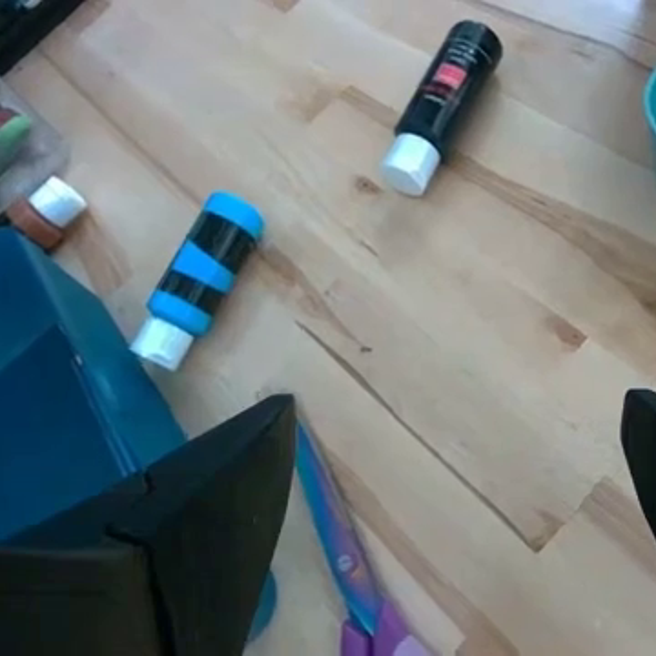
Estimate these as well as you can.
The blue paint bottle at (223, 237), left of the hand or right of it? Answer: left
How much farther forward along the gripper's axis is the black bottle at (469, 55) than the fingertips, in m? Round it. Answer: 0.25
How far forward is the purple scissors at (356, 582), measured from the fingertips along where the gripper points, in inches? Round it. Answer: 4
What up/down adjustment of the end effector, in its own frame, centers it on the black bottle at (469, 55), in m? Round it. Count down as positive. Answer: -0.08
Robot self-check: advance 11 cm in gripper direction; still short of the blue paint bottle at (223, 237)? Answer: Yes.
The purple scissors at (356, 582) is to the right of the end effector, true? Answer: No.
